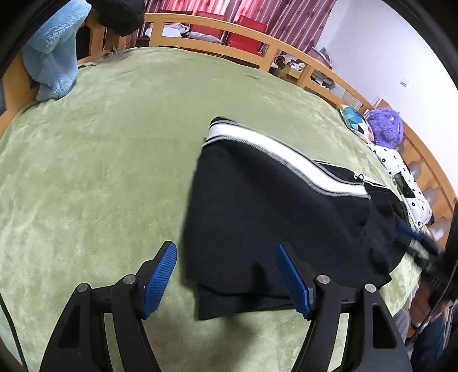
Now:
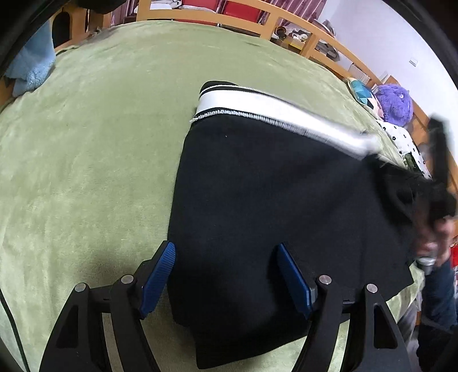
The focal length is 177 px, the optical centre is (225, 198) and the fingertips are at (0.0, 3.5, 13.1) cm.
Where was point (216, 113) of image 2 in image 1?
[223, 138]
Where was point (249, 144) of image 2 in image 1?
[251, 165]
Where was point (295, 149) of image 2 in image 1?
[287, 174]
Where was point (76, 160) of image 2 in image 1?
[110, 166]
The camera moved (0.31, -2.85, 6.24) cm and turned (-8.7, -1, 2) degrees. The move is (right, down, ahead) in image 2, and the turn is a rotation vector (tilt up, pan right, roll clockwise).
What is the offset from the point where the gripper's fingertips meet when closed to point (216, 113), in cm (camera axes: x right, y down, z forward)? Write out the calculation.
Same point in image 1: (223, 138)
Lens distortion: small
With the camera's turn undone = (223, 138) rotated by (8.7, 1, -2) degrees = (223, 106)
Disparity in x = 223 - 216 = 7 px, too small to triangulate
Depth by eye ~ 15.7 cm
Right of the camera ~ -0.8 cm
Down from the camera ~ -8.3 cm
Offset = (right, down, depth) - fingertips = (-0.8, -8.3, 15.7) - (0.0, 3.5, 13.1) = (-0.8, -11.8, 2.6) cm
Is that point where the fingertips would close? no
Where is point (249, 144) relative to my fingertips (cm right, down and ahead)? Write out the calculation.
Same point in image 1: (251, 165)
Lens distortion: small
With the camera's turn undone = (251, 165) rotated by (8.7, 1, -2) degrees = (254, 135)
Disparity in y = 135 - 144 = -9 px, too small to triangulate
Depth by eye ~ 15.5 cm
Right of the camera ~ 2.2 cm
Down from the camera ~ -5.0 cm
Offset = (right, down, depth) - fingertips = (2.2, -5.0, 15.5) - (0.0, 3.5, 13.1) = (2.2, -8.5, 2.4) cm
Is that point where the fingertips would close? no
